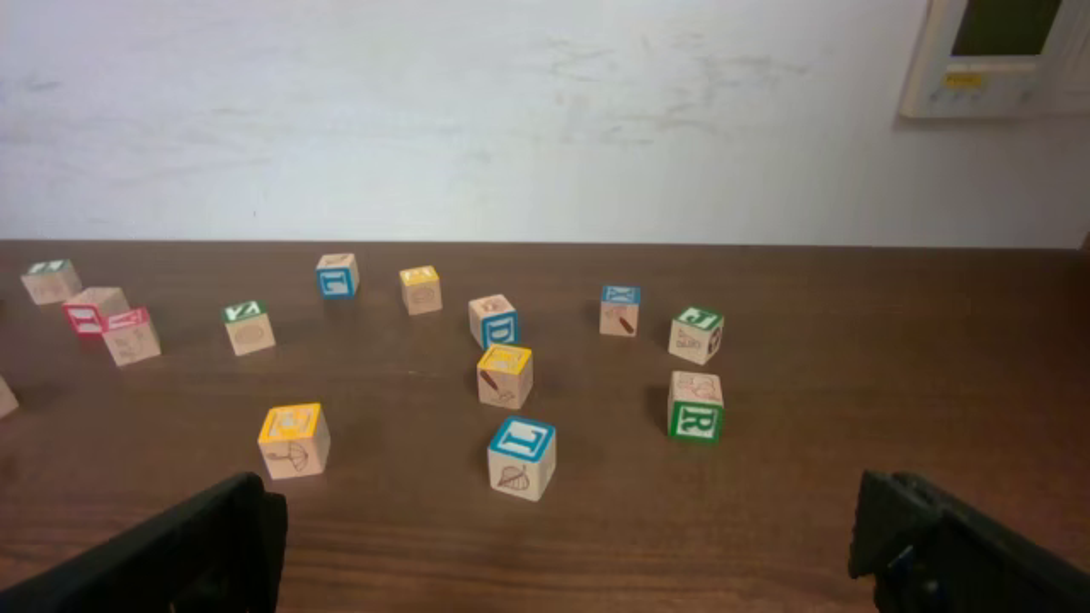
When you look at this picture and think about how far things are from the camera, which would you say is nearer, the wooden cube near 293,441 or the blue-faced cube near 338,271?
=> The wooden cube is closest.
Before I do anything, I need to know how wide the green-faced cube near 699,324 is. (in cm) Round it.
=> Around 4 cm, I'd say.
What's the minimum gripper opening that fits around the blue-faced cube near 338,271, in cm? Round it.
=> 4 cm or so.
